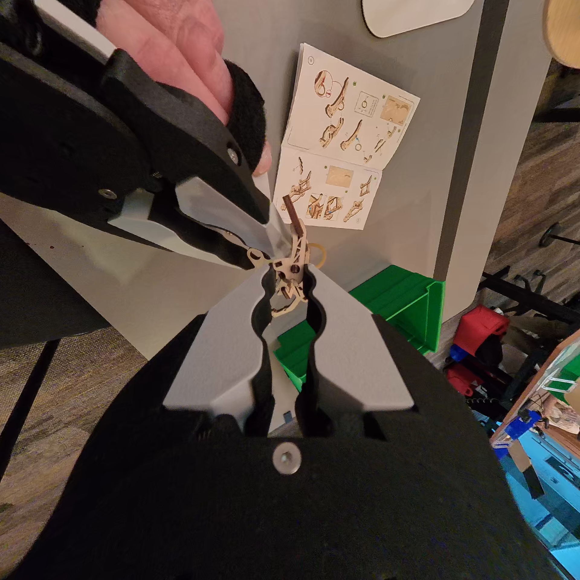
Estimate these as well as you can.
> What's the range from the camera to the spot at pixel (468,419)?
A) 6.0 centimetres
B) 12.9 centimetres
A
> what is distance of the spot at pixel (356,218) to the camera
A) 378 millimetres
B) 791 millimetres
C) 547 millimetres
A
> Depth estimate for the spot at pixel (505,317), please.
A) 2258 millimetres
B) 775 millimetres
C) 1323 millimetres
A
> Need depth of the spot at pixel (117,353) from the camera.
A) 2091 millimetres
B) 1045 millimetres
B
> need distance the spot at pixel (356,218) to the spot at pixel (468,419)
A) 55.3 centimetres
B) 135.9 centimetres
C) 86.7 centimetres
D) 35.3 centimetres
D
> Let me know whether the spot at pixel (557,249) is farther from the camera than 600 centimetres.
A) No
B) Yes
A
